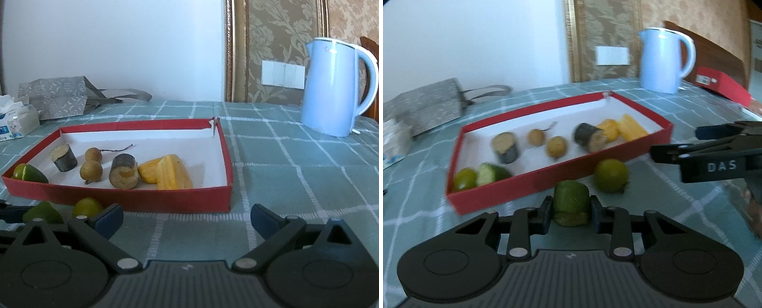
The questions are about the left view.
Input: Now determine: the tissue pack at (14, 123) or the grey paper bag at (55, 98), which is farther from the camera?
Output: That would be the grey paper bag.
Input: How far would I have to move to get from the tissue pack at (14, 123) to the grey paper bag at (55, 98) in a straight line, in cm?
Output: About 15.4cm apart.
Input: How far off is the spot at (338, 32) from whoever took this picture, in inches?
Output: Approximately 21.9in.
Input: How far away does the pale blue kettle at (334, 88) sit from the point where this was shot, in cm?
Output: 36.2cm from the camera.
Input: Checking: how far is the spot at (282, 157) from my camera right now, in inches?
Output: The spot at (282, 157) sits about 12.0in away.
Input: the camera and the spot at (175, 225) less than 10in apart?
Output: Yep.
